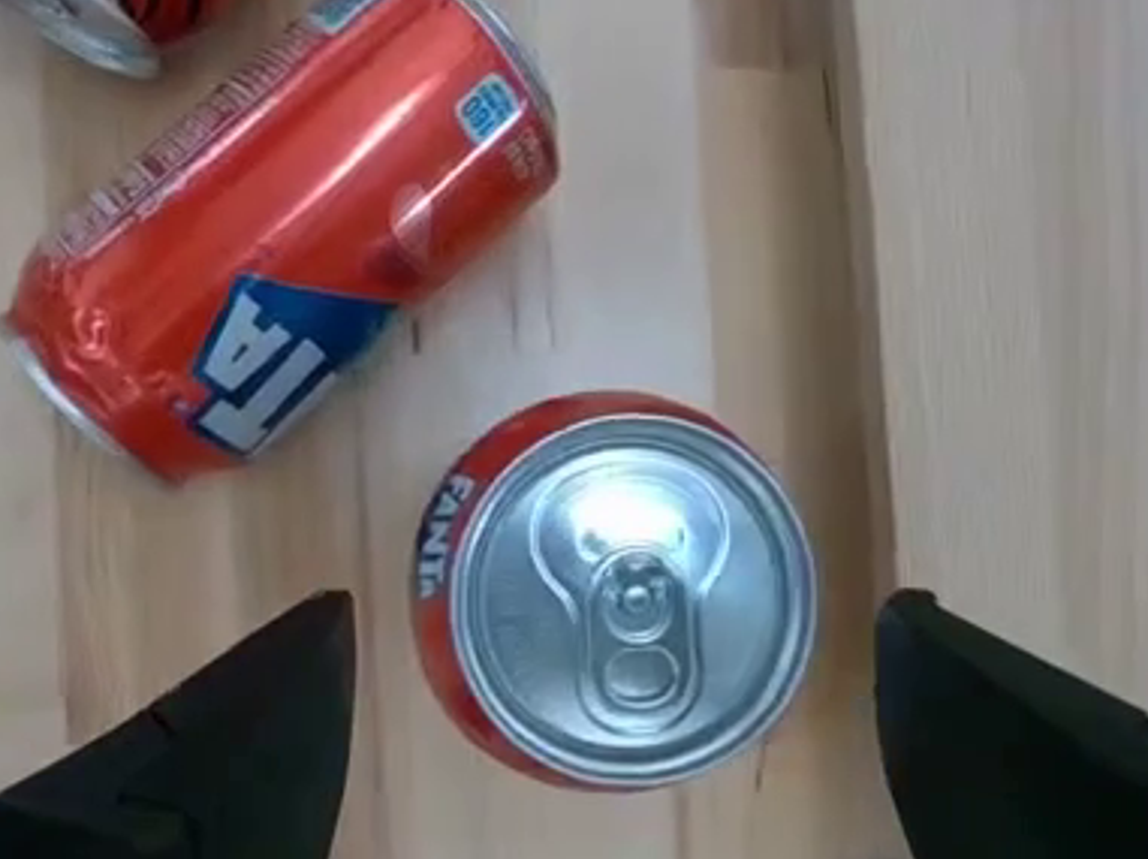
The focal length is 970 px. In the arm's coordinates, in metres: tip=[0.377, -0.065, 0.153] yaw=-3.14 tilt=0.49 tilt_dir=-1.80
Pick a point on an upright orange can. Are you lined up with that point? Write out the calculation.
Upright orange can: at (616, 595)
Going straight down, the gripper lands at: (579, 624)
Gap right in the picture ~ 0.005 m
Gap up in the picture ~ 0.005 m
Picture right, in the arm's axes = (cos(yaw), sin(yaw)) = (cos(-3.14), sin(-3.14)) = (-1.000, -0.002)
Picture up, in the arm's axes = (-sin(yaw), cos(yaw)) = (0.002, -1.000)
Move = gap right * picture right + gap up * picture up = 0.005 * (-1.000, -0.002) + 0.005 * (0.002, -1.000) = (-0.005, -0.005) m
New position = tip + move = (0.377, -0.065) + (-0.005, -0.005) = (0.372, -0.070) m
Distance to move = sqrt((-0.005)**2 + (-0.005)**2) = 0.007 m
Lined up (within 0.02 m)? 0.007 < 0.02, so yes
